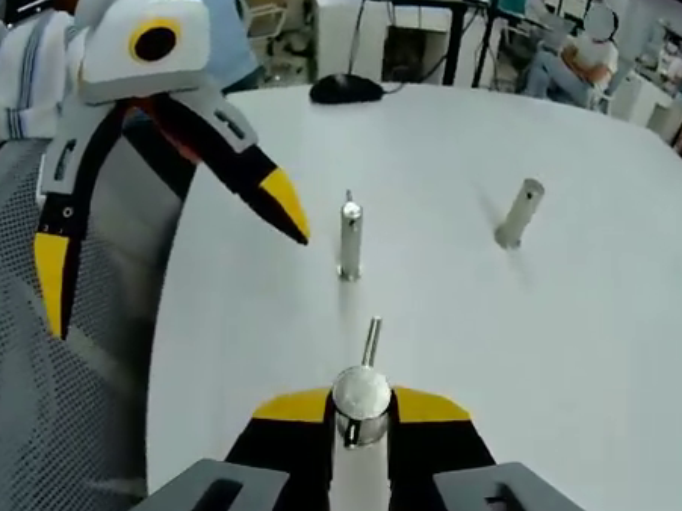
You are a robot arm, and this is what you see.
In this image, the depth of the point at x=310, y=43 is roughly 2711 mm.
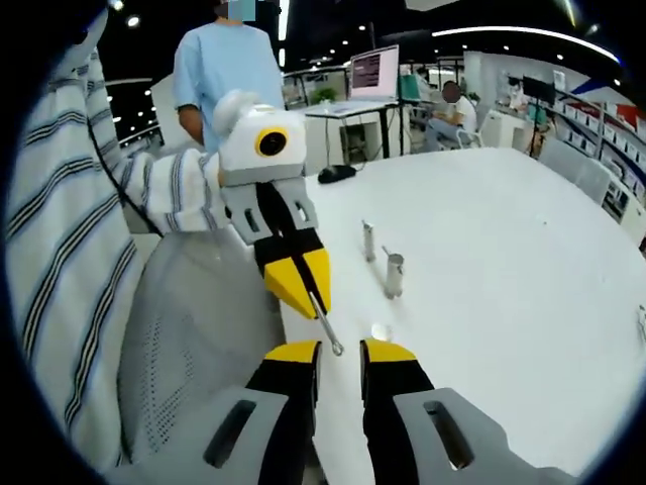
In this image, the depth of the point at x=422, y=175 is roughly 531 mm.
